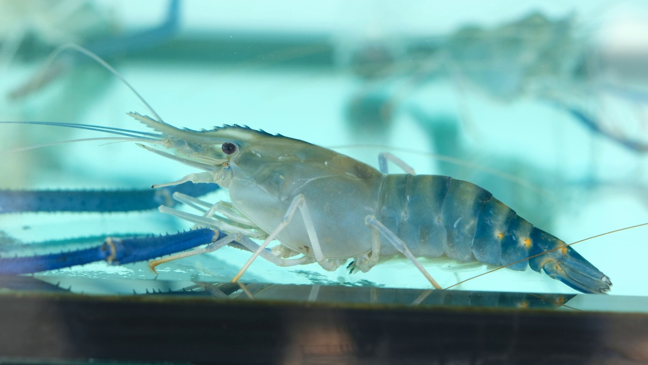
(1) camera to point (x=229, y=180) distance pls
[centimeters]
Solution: 19.8
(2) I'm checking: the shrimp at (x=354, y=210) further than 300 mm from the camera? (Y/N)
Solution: N
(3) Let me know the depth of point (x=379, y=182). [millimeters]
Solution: 203
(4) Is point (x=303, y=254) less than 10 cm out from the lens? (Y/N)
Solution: N
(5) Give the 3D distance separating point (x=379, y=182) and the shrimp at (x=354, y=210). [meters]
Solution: 0.017
